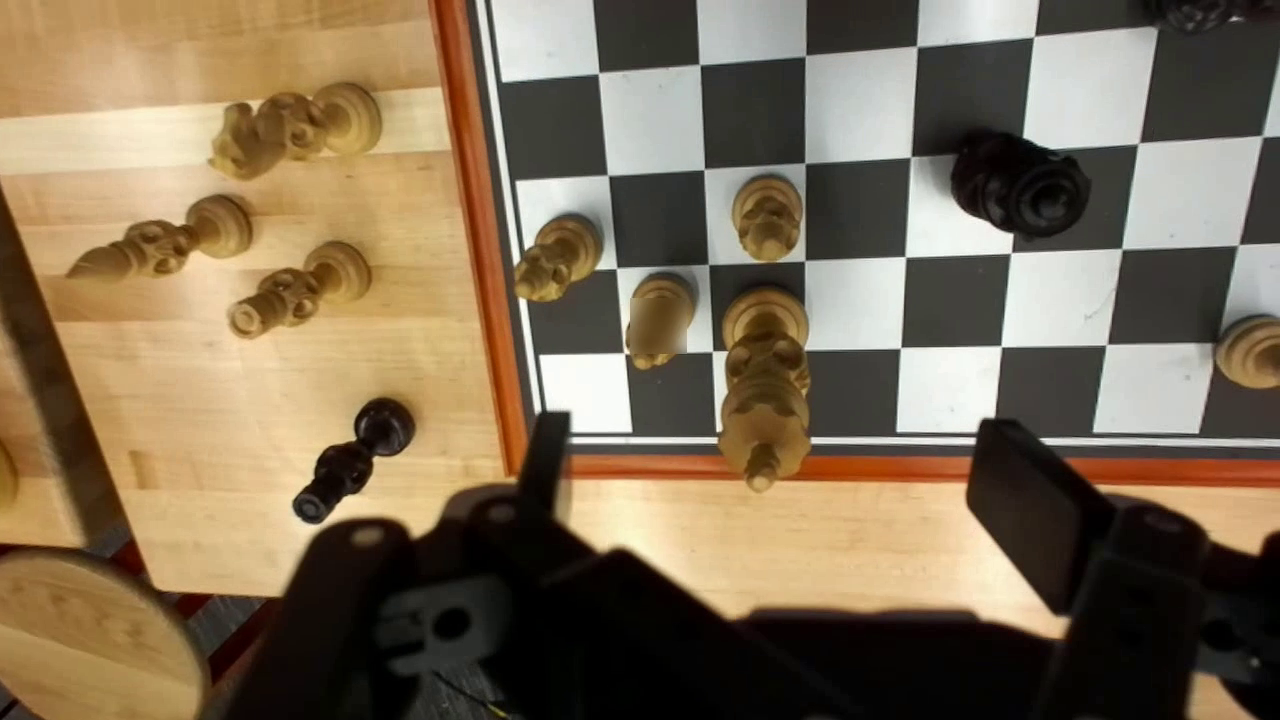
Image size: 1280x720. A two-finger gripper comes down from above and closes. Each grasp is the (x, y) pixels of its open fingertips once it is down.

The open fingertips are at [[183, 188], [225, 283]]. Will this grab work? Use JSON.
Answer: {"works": false, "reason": "misses"}

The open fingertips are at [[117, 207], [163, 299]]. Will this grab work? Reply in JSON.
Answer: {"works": true}

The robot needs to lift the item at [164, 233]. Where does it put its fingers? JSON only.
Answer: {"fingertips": [[99, 218], [177, 284]]}

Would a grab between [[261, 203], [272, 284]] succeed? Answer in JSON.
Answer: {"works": false, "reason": "finger_hits_object"}

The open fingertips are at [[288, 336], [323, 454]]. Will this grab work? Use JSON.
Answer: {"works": false, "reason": "misses"}

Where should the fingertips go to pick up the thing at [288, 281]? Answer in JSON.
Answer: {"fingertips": [[283, 230], [311, 361]]}

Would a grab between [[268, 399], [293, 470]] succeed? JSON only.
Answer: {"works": false, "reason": "misses"}

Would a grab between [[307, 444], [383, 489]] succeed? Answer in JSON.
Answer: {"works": true}

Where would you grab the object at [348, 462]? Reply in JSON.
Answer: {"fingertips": [[308, 433], [382, 501]]}

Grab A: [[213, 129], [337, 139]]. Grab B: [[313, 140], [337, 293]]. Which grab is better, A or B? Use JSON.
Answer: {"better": "A", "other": "slips"}

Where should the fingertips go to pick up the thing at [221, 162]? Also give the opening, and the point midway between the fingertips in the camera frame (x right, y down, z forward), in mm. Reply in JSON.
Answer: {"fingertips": [[237, 95], [316, 169]], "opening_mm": 38, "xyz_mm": [-137, -86, 277]}

